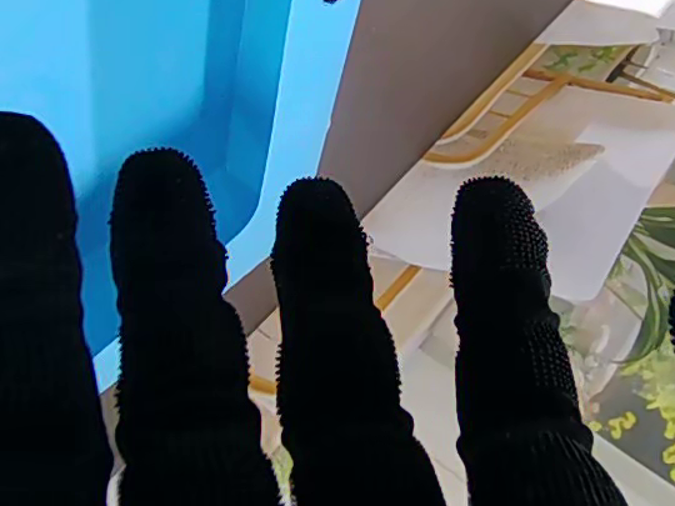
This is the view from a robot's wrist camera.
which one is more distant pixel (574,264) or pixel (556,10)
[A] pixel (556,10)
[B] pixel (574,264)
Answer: A
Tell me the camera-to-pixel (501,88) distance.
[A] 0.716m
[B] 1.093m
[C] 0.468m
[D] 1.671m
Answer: A
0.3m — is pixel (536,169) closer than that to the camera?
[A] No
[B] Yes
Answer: A
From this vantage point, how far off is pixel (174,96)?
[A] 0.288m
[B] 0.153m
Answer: A
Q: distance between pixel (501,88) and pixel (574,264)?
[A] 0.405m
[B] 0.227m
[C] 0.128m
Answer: B
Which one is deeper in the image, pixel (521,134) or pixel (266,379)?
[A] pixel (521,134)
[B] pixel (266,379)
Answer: A
